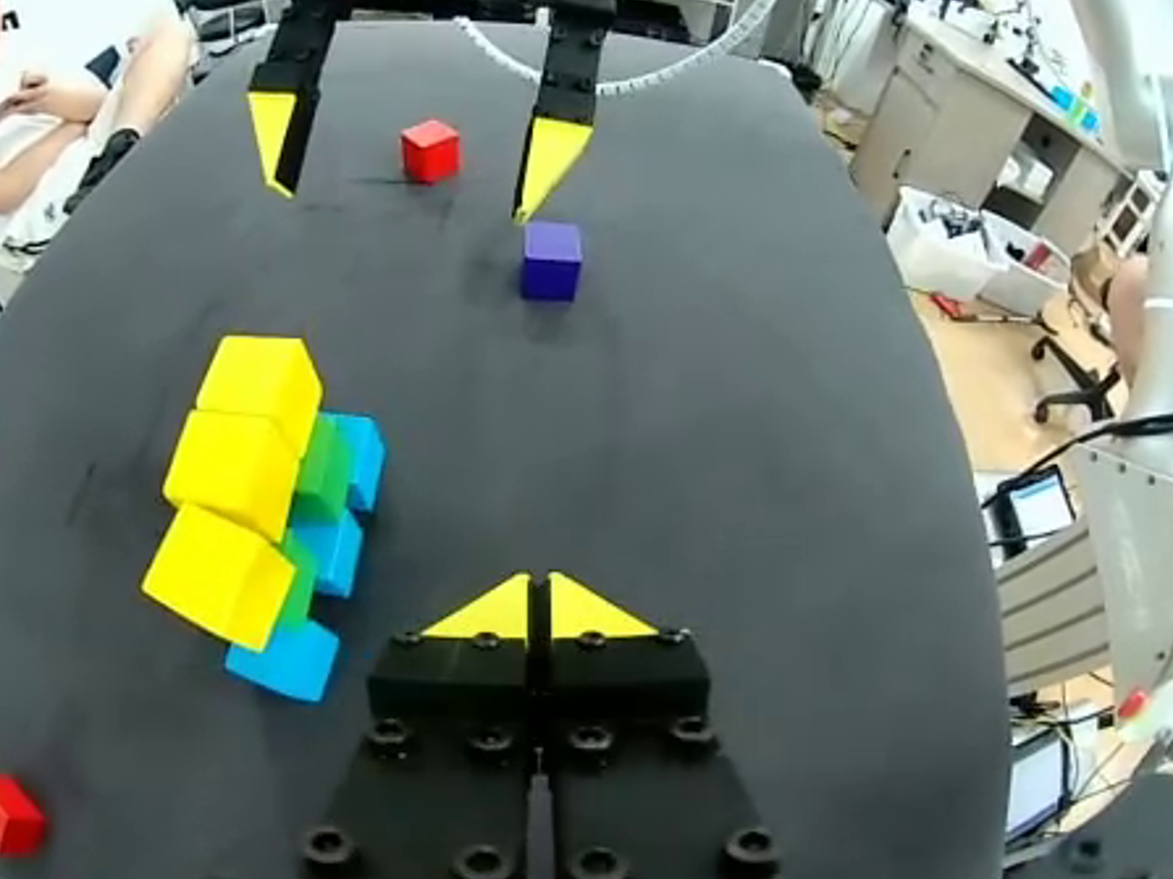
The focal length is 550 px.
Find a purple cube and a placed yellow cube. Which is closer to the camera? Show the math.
Purple cube: at (549, 242), depth ≈ 29.3 cm
Placed yellow cube: at (234, 465), depth ≈ 14.4 cm
Comparison: 14.4 < 29.3
Closer: placed yellow cube
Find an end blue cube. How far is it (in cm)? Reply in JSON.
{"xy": [292, 667], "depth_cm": 15.9}
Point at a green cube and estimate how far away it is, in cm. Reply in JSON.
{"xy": [329, 465], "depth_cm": 18.2}
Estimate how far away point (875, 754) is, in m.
0.169
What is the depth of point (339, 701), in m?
0.180
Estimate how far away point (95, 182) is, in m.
0.654
